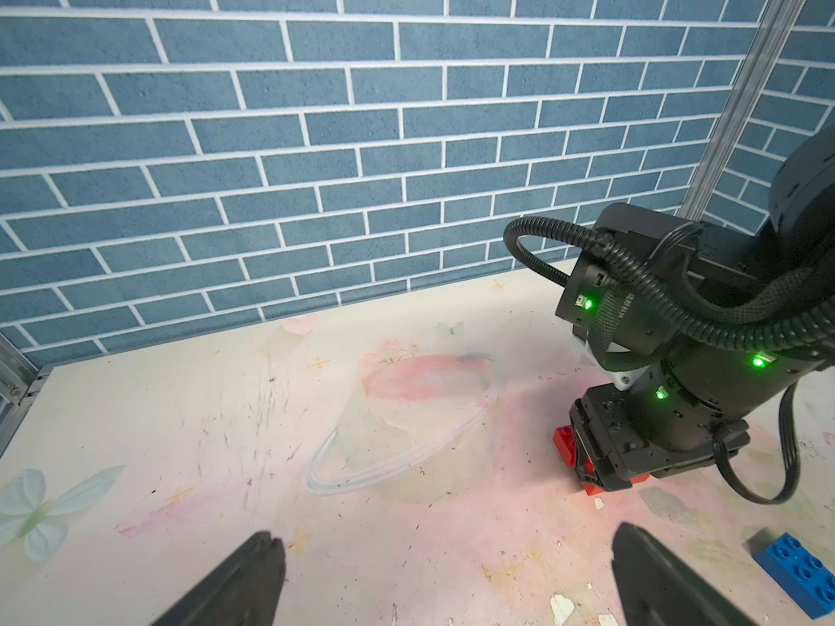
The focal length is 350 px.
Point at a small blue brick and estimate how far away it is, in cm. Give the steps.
Location: (797, 570)
Endpoints: (785, 591), (818, 559)
Size in the image = √((818 − 785)² + (591 − 559)²) = 46 px
True size ≈ 3.7 cm
Distance = focal length × true size / size in the image = 350 × 3.7 / 46 = 28.2 cm
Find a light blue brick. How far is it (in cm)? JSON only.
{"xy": [150, 253], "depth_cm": 45.4}
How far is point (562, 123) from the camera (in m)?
0.546
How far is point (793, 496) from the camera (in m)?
0.350
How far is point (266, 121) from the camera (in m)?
0.415
